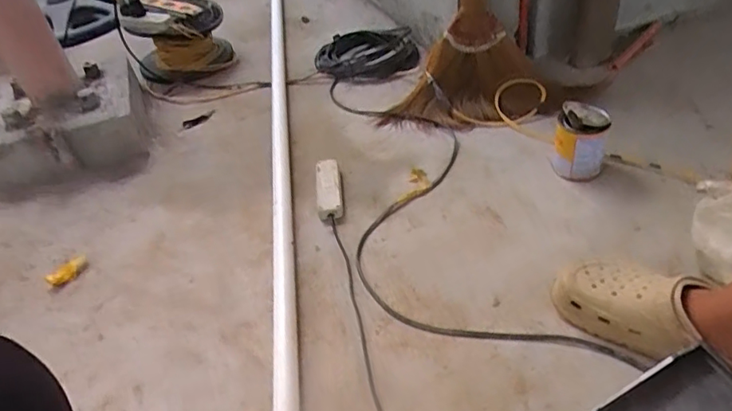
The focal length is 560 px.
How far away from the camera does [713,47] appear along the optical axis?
4.235ft

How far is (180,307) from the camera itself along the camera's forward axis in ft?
2.705

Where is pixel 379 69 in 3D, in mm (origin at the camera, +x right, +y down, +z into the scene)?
(32, -330, 1355)

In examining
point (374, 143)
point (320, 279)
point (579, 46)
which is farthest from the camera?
point (579, 46)

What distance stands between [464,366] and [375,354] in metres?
0.118

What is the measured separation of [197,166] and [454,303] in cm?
66.2

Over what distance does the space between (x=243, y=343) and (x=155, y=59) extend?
1.008 meters

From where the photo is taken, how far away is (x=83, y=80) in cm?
125.5

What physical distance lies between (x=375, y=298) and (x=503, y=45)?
656 millimetres

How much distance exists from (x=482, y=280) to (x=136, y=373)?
50.8 centimetres

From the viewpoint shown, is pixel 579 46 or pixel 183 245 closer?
pixel 183 245

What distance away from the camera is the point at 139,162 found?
1.179 m

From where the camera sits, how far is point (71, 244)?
0.952m

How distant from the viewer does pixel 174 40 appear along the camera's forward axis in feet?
4.576

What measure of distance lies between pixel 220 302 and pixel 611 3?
1044mm

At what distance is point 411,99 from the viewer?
1.209 m

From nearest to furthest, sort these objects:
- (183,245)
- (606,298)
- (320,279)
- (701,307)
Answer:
(701,307)
(606,298)
(320,279)
(183,245)

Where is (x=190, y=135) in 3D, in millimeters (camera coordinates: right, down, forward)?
(-395, -159, 1260)

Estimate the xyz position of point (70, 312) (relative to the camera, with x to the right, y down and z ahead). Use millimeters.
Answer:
(-454, 165, 858)

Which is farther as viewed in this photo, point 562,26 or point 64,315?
point 562,26

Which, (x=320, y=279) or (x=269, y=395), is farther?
(x=320, y=279)

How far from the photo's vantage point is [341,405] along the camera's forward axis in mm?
694

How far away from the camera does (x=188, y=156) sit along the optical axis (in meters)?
1.229
